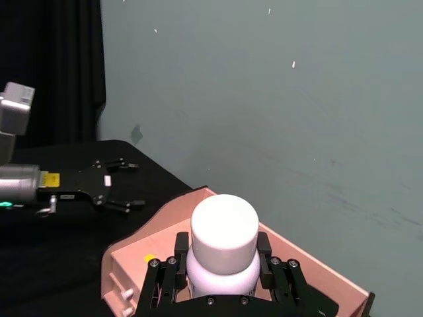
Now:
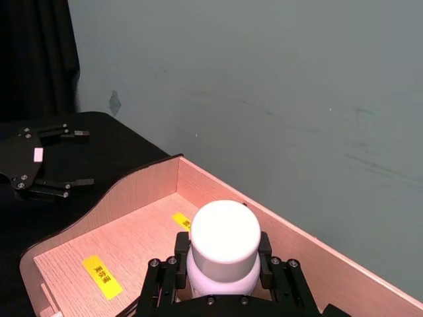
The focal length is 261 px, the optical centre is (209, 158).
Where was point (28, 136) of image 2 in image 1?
[99, 166]
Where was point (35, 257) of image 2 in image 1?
[112, 253]
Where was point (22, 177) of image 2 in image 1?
[99, 197]
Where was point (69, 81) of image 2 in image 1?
[94, 111]
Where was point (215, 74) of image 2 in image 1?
[228, 123]
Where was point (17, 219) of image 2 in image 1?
[72, 228]
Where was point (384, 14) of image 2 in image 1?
[348, 102]
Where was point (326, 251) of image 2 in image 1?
[306, 257]
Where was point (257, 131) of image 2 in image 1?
[259, 169]
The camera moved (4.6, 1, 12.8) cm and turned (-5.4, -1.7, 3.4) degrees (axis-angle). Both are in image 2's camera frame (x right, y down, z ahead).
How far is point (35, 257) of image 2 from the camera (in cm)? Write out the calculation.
Match in image 1: (112, 253)
Lens distortion: small
Without the rotation = (112, 253) rotated by (5.4, 1.7, -3.4) degrees = (128, 230)
Disparity in x = 128 - 35 = 93 px
Pixels from centre = 128 - 209 = -81 px
Depth = (focal length * move right - pixels from centre * move ahead) / disparity = (261 * 4.6 - (-81) * 12.8) / 93 = (1200.6 - (-1036.8)) / 93 = 2237.4 / 93 = 24.1 cm
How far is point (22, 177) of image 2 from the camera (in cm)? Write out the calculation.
Match in image 1: (99, 197)
Lens distortion: small
Without the rotation = (99, 197) rotated by (5.4, 1.7, -3.4) degrees = (111, 178)
Disparity in x = 111 - 22 = 89 px
Pixels from centre = 111 - 209 = -98 px
Depth = (focal length * move right - pixels from centre * move ahead) / disparity = (261 * 4.6 - (-98) * 12.8) / 89 = (1200.6 - (-1254.4)) / 89 = 2455 / 89 = 27.6 cm
